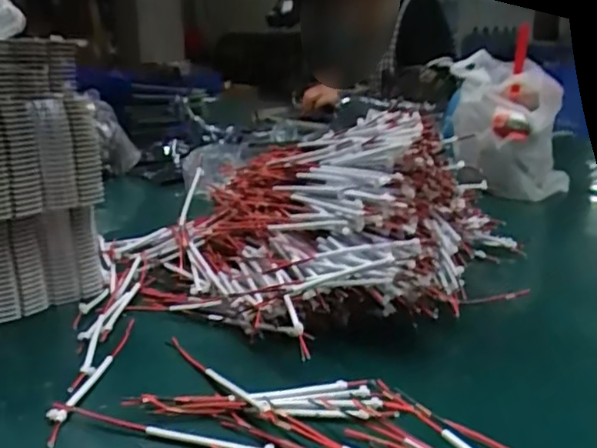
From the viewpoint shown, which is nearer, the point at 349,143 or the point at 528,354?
the point at 349,143

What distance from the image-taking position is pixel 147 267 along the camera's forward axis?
558mm

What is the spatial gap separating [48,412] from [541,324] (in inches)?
26.72

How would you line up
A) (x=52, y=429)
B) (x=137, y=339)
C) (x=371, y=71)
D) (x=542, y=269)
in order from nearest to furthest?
(x=52, y=429) < (x=137, y=339) < (x=542, y=269) < (x=371, y=71)

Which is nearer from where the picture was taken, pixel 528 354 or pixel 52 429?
pixel 52 429

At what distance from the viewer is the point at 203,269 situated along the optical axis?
49.0cm

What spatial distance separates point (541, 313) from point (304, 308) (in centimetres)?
50.7

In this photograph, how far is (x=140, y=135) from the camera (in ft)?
4.186

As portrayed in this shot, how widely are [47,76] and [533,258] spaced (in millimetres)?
636

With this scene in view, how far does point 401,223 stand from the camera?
0.451 meters

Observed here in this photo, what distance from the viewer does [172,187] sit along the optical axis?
0.913 meters

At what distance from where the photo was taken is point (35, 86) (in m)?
0.450

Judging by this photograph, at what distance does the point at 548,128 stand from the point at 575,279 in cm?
20.9

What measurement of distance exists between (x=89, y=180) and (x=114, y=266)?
0.363 ft

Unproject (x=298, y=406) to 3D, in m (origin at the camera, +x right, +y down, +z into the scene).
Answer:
(0.000, 0.108, 0.356)

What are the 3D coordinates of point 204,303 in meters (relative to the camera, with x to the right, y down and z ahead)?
(-0.075, 0.063, 0.478)

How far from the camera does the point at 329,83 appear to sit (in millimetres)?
1362

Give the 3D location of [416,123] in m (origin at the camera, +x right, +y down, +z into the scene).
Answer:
(0.097, -0.082, 0.494)

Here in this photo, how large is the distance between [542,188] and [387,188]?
1.392 ft

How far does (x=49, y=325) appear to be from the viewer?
18.58 inches

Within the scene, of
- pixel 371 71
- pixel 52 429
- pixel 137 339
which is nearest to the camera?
pixel 52 429

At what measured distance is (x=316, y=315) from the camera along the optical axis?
0.453 m
